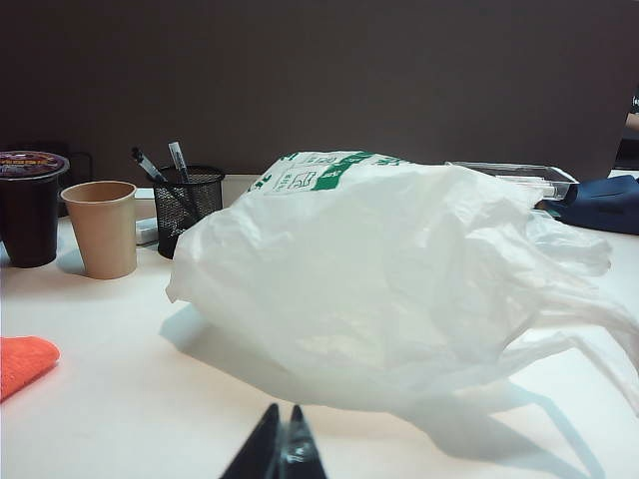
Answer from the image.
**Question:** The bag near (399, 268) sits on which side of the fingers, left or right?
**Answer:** right

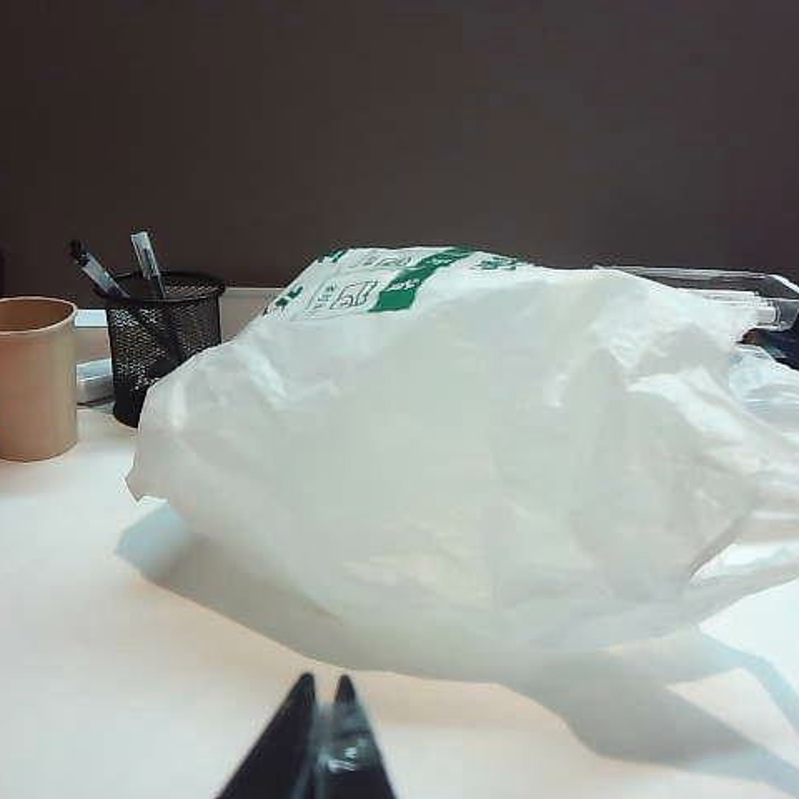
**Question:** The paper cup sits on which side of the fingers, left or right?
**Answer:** left

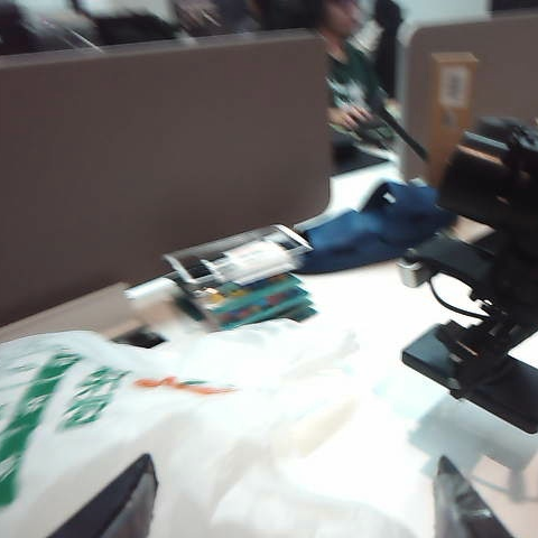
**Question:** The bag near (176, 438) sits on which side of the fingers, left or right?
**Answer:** left

